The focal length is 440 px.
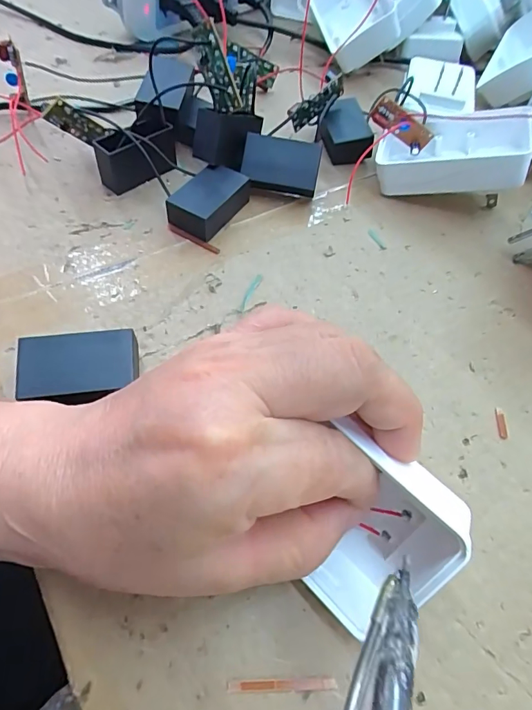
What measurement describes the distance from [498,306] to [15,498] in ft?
0.822

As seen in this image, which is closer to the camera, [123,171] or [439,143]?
[123,171]

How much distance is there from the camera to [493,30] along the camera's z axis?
39.0cm

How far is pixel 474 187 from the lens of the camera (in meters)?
0.278

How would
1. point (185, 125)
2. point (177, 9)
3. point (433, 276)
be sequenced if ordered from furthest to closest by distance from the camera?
point (177, 9) > point (185, 125) > point (433, 276)

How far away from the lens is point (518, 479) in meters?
0.196

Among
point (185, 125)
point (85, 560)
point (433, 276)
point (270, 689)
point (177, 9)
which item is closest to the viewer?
point (85, 560)

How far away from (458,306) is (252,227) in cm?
13.0

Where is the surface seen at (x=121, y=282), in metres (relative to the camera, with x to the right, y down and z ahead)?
(-0.079, -0.039, 0.241)

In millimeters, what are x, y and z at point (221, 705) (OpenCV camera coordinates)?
(-15, 116, 146)

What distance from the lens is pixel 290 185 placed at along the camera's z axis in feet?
0.925

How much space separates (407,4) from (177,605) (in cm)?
47.0

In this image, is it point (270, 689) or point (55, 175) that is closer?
point (270, 689)

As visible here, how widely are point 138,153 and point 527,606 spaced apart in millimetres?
294

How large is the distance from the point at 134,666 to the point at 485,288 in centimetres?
25.1

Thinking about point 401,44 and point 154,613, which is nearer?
point 154,613

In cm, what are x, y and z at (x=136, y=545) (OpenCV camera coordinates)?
(-3.3, 4.9, 11.3)

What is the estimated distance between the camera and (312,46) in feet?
1.319

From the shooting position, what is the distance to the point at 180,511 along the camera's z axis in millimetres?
107

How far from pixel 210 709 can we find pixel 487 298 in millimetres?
236

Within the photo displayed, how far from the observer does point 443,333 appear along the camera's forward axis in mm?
241

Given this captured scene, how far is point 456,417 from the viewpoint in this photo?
0.211m

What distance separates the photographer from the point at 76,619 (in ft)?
0.514
